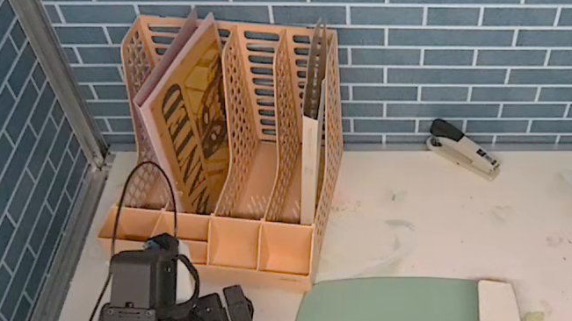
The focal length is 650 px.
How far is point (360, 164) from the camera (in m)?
1.219
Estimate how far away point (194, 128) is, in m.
1.001
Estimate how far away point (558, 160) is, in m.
1.245
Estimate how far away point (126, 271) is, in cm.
61.6
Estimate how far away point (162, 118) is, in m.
0.908
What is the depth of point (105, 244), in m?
1.001
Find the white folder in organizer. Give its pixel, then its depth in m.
(309, 123), 0.852 m
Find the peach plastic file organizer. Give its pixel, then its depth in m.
(254, 229), 0.998 m
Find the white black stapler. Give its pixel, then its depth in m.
(445, 139), 1.197 m
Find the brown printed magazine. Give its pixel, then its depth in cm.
(183, 106), 95.4 cm
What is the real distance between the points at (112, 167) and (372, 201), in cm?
49.3
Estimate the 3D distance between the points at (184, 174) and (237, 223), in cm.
11.0
